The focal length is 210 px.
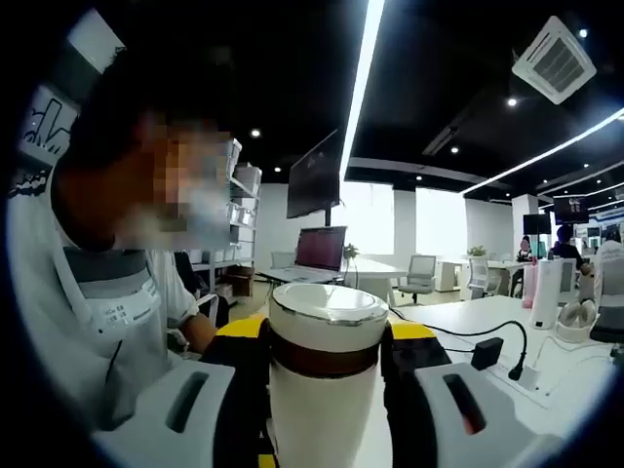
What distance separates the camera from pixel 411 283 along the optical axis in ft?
9.39

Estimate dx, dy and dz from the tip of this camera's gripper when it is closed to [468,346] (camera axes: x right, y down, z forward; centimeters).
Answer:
(35.6, 24.6, 23.0)

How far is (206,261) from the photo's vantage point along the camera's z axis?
2.12 m

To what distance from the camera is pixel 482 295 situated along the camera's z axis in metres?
2.37

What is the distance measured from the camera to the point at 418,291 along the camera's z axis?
8.700ft

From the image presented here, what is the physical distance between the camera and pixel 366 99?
8.034 ft

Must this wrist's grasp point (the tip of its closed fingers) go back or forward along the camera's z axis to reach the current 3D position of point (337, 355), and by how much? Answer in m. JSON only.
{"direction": "back", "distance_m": 0.050}

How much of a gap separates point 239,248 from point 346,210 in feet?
8.59

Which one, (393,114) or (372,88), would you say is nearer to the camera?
(372,88)

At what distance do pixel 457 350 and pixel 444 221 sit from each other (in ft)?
16.60

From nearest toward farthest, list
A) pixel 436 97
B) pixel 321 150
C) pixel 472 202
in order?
pixel 321 150
pixel 436 97
pixel 472 202

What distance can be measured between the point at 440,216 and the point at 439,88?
347.7 centimetres

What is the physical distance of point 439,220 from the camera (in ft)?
15.12

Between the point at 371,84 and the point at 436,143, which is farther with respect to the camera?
the point at 436,143

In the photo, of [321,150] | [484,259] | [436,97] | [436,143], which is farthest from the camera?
[436,143]

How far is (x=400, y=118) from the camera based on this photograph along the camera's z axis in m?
2.72

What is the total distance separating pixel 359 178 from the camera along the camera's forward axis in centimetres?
486.5

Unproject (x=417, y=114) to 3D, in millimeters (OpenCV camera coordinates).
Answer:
(1414, -1692, 2516)

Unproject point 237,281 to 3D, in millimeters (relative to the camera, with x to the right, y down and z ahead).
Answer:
(-1323, 830, 2905)

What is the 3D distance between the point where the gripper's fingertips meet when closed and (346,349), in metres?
0.05

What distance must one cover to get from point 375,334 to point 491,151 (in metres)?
4.48

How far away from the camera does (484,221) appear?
4.35 metres

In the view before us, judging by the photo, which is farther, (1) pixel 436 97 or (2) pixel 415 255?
(2) pixel 415 255

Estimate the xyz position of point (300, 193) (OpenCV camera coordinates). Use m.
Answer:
(-0.126, -0.190, 1.141)

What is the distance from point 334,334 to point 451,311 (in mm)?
831

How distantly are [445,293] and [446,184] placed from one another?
2844mm

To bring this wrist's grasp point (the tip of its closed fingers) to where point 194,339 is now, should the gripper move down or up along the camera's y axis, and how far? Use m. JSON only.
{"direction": "down", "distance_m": 0.199}
